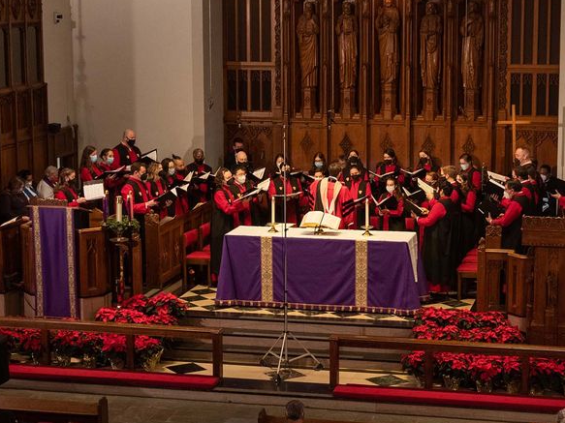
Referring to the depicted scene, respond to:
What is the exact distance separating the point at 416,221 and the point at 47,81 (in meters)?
6.77

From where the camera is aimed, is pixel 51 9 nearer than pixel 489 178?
No

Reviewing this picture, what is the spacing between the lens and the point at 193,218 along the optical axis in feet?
57.5

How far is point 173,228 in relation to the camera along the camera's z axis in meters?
16.9

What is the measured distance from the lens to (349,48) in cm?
2028

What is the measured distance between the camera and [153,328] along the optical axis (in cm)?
1321

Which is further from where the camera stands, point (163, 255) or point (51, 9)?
point (51, 9)

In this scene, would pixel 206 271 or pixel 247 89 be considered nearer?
pixel 206 271

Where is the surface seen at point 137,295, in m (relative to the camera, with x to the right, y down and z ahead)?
(-1.76, 1.02, 15.28)

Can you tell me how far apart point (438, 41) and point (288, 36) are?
2.47 metres

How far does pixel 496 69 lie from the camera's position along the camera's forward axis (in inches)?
776

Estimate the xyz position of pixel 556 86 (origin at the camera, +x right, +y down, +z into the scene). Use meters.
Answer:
(4.28, -1.95, 19.45)

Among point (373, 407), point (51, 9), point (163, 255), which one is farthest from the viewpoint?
point (51, 9)

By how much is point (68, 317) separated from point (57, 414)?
4336 mm

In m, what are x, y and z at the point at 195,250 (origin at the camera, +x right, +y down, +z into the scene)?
(-1.22, 0.54, 17.65)

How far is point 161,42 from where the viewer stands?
20.3m

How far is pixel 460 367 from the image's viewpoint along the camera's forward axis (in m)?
12.8

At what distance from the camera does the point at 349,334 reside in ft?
45.6

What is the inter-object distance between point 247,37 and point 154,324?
8473 millimetres

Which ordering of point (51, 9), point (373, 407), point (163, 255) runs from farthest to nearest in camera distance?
point (51, 9)
point (163, 255)
point (373, 407)

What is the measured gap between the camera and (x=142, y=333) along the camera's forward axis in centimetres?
1325

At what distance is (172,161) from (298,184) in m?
2.14

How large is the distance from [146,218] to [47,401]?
557 cm
